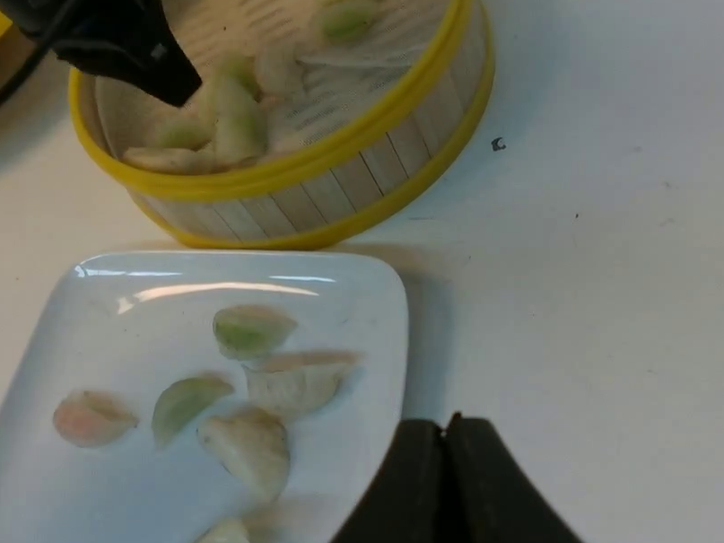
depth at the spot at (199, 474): 41.9 cm
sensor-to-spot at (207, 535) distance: 37.6 cm
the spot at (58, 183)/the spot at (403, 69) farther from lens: the spot at (58, 183)
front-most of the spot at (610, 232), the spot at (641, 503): the spot at (641, 503)
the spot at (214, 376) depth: 44.5 cm
